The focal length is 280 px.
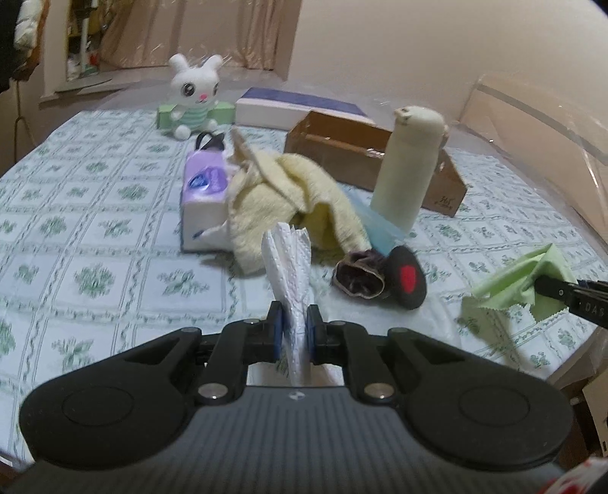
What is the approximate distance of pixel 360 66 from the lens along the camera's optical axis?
52.22 inches

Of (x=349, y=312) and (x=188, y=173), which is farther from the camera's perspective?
(x=188, y=173)

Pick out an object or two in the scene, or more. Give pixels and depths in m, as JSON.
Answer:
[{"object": "flat white-and-blue box", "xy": [296, 106], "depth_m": 0.663}, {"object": "yellow towel", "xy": [288, 189], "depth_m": 0.298}, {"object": "green cloth", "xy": [524, 274], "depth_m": 0.227}, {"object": "folded white paper tissue", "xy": [288, 262], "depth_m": 0.148}, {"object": "purple tissue pack", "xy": [203, 198], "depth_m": 0.265}, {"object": "plush rabbit", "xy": [193, 95], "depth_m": 0.497}]

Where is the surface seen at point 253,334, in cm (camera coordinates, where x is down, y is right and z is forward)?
(3.4, -1.5, 9.8)

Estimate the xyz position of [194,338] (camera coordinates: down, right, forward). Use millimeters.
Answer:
(34, -35, 89)

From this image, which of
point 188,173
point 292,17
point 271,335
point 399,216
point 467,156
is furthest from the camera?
point 292,17

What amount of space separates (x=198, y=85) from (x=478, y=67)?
1.89 meters

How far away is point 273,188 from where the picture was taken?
0.29 m

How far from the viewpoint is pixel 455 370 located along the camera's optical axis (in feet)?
0.20

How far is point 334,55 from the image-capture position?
4.167ft

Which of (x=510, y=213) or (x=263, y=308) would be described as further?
(x=510, y=213)

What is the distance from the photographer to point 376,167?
1.493ft

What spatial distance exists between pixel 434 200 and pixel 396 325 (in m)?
0.29

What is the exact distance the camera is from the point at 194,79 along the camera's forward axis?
47.9 cm

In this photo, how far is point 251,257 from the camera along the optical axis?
0.900ft

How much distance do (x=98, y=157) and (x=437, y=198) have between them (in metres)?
0.64

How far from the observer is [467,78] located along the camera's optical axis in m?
1.42

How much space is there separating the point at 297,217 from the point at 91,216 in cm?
27.3
